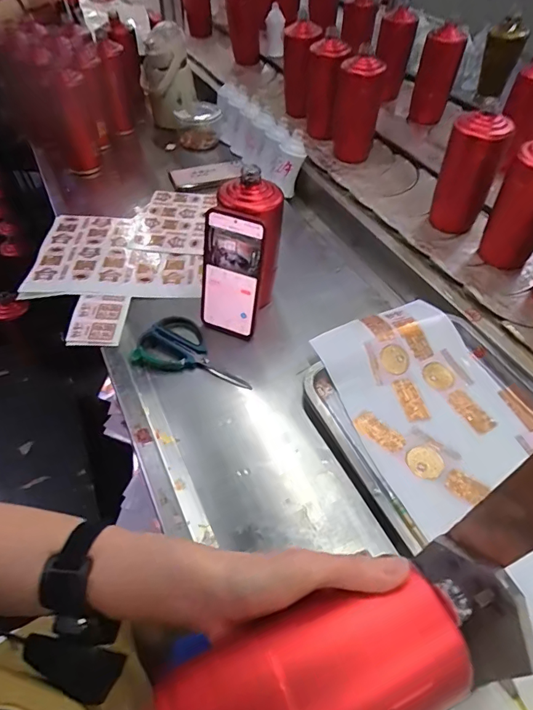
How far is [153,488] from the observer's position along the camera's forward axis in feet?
1.51

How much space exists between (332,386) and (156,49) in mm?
944

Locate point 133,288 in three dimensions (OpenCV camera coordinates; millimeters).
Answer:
(-204, -102, 658)

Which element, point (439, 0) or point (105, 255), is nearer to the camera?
point (105, 255)

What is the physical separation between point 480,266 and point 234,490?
52.8cm

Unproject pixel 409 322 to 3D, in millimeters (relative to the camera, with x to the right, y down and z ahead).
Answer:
(201, -45, 604)

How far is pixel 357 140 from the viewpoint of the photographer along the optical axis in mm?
905

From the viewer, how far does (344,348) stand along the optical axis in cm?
56.4

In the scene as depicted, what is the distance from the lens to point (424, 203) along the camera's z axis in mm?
805

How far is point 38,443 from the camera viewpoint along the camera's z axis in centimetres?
108.5

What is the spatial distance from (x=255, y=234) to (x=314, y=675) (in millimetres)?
416

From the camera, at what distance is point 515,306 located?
63.3 cm

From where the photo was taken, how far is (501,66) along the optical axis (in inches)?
44.34

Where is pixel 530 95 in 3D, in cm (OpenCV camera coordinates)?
(48.6, -47.8, 79.1)

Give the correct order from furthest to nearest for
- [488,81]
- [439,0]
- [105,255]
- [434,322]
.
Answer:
1. [439,0]
2. [488,81]
3. [105,255]
4. [434,322]

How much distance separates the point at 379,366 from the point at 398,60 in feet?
2.98

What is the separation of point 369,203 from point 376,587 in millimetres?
728

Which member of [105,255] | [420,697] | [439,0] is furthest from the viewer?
[439,0]

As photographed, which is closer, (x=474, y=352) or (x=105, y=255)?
(x=474, y=352)

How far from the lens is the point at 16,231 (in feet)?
3.62

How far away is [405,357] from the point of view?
1.866 feet

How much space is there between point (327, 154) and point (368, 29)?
0.61 meters

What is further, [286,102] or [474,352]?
[286,102]
